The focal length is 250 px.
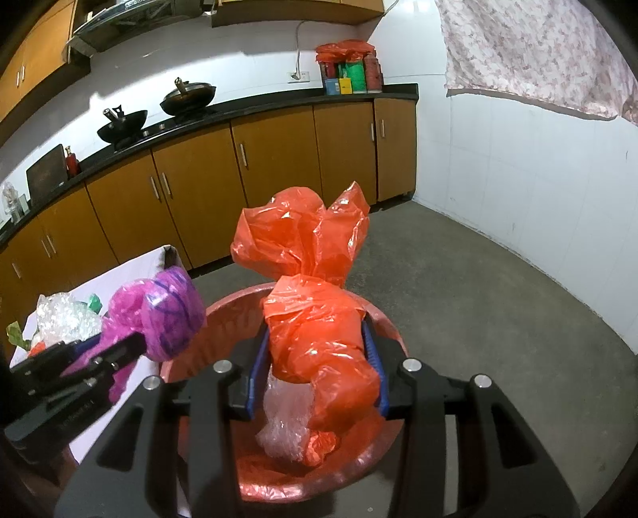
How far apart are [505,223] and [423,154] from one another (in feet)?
2.287

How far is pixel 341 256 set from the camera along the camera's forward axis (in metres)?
0.123

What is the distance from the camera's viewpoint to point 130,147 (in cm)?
73.4

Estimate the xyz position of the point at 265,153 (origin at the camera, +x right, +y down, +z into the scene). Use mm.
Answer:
(-244, -505, 1060)

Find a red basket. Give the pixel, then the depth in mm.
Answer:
(383, 446), 150 mm

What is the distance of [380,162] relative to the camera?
135.9 centimetres

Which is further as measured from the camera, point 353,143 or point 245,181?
point 353,143

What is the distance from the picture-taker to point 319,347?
87 millimetres

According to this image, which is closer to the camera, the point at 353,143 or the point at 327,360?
the point at 327,360

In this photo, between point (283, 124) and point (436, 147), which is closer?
point (283, 124)

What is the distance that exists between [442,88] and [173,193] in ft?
5.069

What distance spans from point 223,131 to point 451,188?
51.58 inches

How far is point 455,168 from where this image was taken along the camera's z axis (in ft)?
4.001

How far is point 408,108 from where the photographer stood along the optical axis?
1243 mm

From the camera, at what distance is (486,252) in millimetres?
1093

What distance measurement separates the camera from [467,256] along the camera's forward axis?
1.083 m

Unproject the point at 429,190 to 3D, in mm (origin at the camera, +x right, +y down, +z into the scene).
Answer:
(752, -472, 1483)

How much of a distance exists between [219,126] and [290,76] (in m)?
0.860

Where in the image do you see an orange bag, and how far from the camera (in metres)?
(319, 331), 0.092 metres
